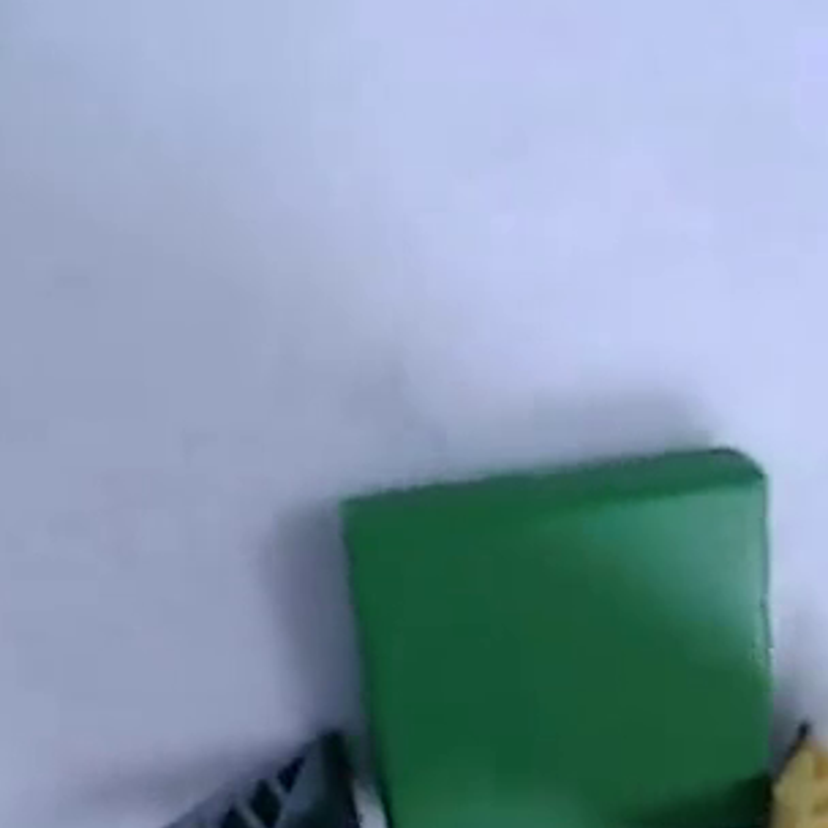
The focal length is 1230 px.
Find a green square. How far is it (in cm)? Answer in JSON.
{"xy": [562, 622], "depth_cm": 10.5}
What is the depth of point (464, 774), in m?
0.110
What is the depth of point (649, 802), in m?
0.112
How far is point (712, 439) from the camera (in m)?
0.109
